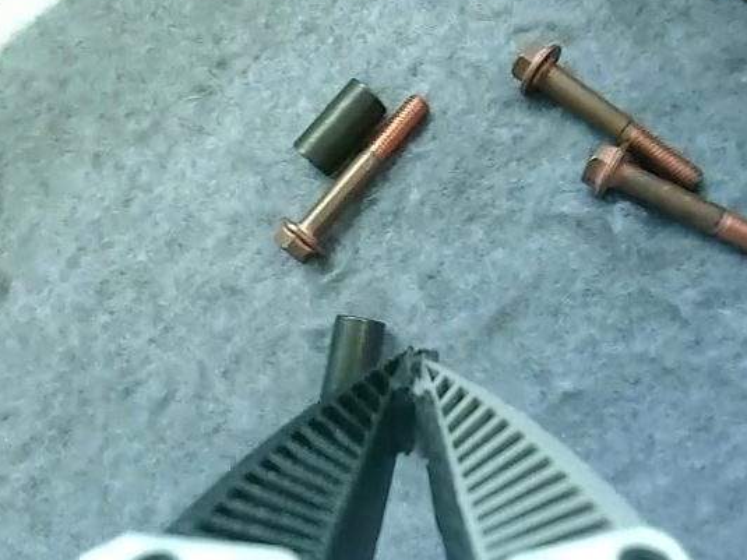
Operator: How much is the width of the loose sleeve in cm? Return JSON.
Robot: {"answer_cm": 2.0}
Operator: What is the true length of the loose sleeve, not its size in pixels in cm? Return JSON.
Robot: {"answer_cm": 3.5}
